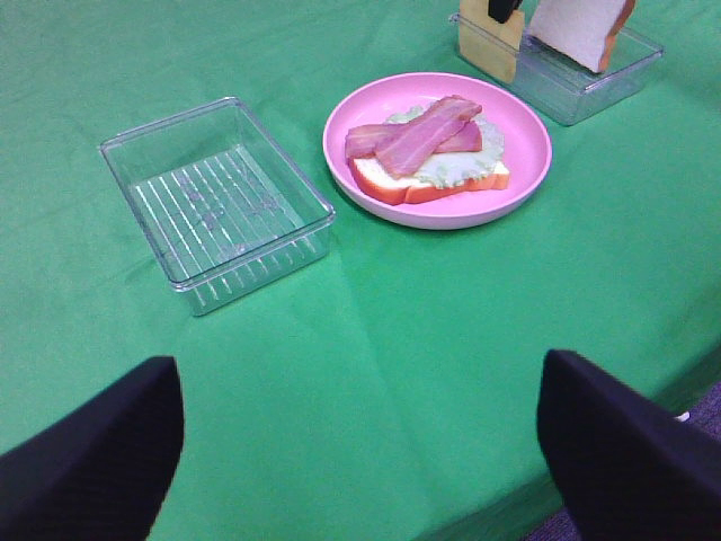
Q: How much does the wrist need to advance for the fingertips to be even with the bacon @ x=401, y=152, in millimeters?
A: About 400 millimeters along the axis.
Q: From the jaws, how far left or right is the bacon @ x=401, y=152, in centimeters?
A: About 4.5 centimeters to the right.
